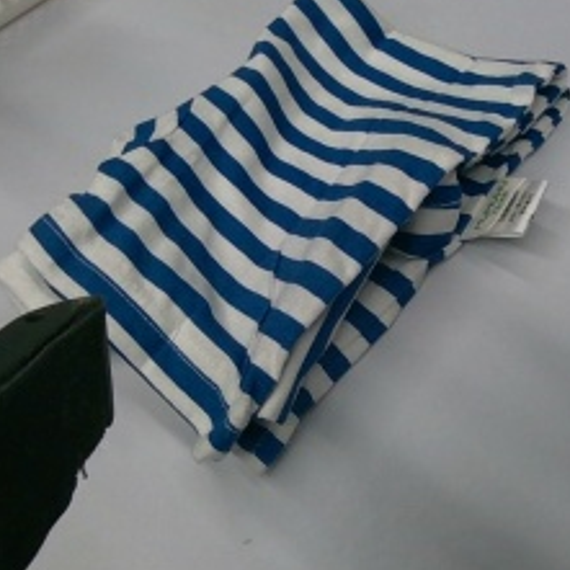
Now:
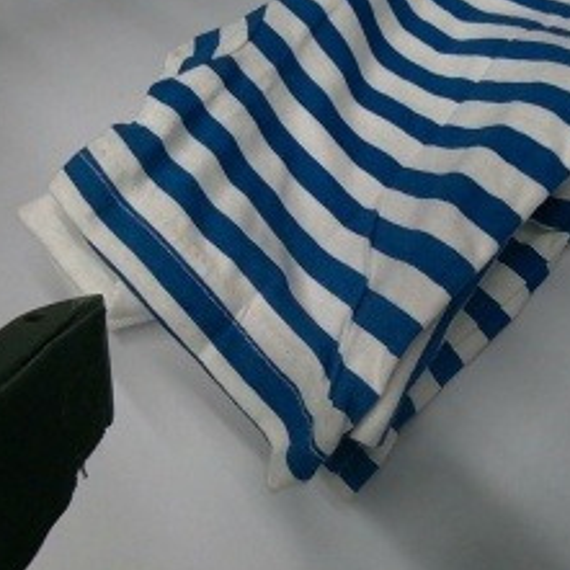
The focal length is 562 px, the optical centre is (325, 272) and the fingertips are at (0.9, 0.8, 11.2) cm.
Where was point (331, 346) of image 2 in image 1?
[243, 352]
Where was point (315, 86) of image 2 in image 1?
[232, 159]
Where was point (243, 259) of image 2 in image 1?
[175, 292]
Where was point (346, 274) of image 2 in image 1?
[256, 299]
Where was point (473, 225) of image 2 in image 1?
[342, 253]
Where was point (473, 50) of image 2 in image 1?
[354, 127]
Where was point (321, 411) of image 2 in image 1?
[235, 399]
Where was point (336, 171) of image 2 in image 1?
[250, 223]
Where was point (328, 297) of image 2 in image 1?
[242, 317]
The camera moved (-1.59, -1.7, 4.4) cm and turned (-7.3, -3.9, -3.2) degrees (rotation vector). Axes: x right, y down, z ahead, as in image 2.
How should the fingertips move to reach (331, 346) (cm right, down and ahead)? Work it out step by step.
Match in image 1: (243, 352)
Lens distortion: small
Without the rotation = (243, 352) rotated by (7.3, 3.9, 3.2) degrees = (280, 276)
Disparity in y = 276 - 346 = -70 px
Pixels from centre = 276 - 272 = 4 px
Depth = (focal length * move down - pixels from centre * move ahead) / disparity = (562 * (-1.7) - 4 * 4.4) / (-70) = (-955.4 - 17.6) / (-70) = -973 / (-70) = 13.9 cm
Right of the camera = (x - centre x) * depth / focal length = (331 - 325) * 13.9 / 562 = 0.1 cm
Down from the camera = (y - centre y) * depth / focal length = (346 - 272) * 13.9 / 562 = 1.8 cm
Offset = (right, down, depth) - fingertips = (0.1, 1.8, 13.9) - (0.9, 0.8, 11.2) = (-0.8, 1.0, 2.7) cm
Between the fingers? no
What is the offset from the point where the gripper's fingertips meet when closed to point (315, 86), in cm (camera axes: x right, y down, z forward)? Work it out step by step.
Match in image 1: (232, 159)
Lens distortion: small
Without the rotation = (232, 159) rotated by (7.3, 3.9, 3.2) degrees = (277, 79)
Disparity in x = 277 - 315 = -38 px
Pixels from centre = 277 - 325 = -48 px
Depth = (focal length * move right - pixels from centre * move ahead) / disparity = (562 * (-1.59) - (-48) * 4.4) / (-38) = (-893.58 - (-211.2)) / (-38) = -682.38 / (-38) = 18.0 cm
Right of the camera = (x - centre x) * depth / focal length = (315 - 325) * 18.0 / 562 = -0.3 cm
Down from the camera = (y - centre y) * depth / focal length = (86 - 272) * 18.0 / 562 = -6.0 cm
Offset = (right, down, depth) - fingertips = (-0.3, -6.0, 18.0) - (0.9, 0.8, 11.2) = (-1.2, -6.8, 6.8) cm
Between the fingers? no
